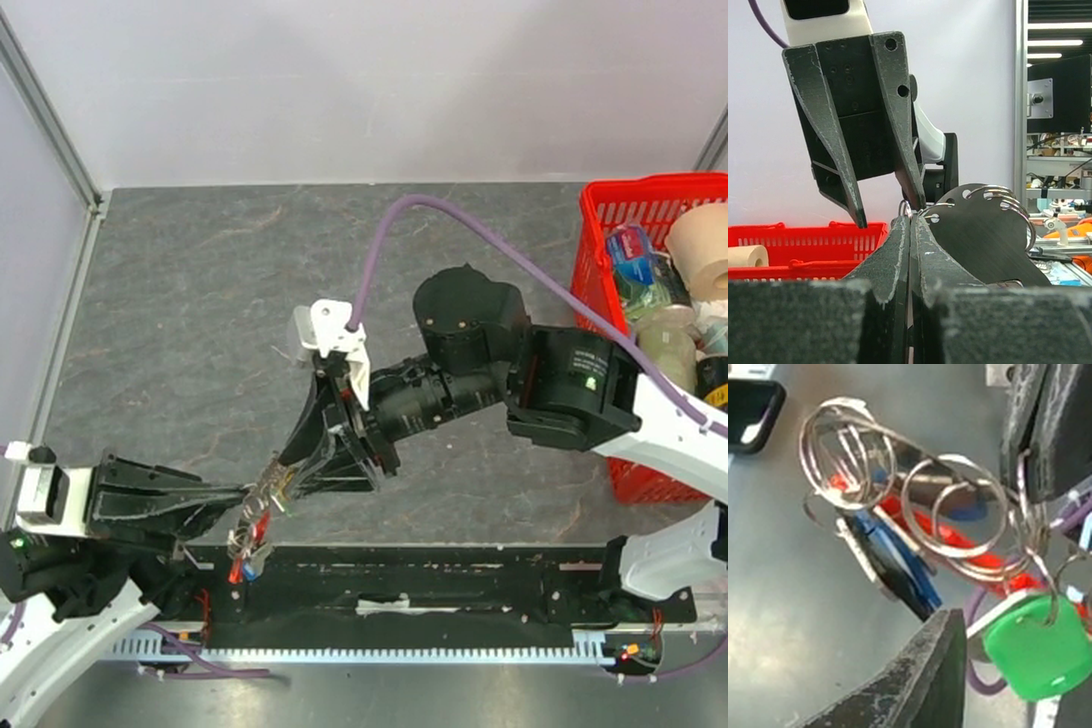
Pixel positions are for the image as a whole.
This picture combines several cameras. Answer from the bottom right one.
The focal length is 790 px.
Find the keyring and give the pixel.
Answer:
(941, 502)

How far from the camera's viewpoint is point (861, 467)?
0.605 ft

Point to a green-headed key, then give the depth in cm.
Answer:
(1039, 649), 17.4 cm

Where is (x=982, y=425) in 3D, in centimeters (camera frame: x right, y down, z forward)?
(6.5, -10.4, 68.4)

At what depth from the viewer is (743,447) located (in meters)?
0.75

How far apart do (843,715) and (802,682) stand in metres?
0.55

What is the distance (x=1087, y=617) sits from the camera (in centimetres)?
17.7

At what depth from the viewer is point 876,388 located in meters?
0.74

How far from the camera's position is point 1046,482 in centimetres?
16.4

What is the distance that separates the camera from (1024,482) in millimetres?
167

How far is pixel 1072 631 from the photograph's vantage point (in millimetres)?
173

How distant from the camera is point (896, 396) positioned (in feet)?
2.40

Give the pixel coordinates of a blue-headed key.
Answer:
[901, 563]

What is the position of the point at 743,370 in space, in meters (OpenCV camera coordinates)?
(-0.157, -0.171, 0.810)
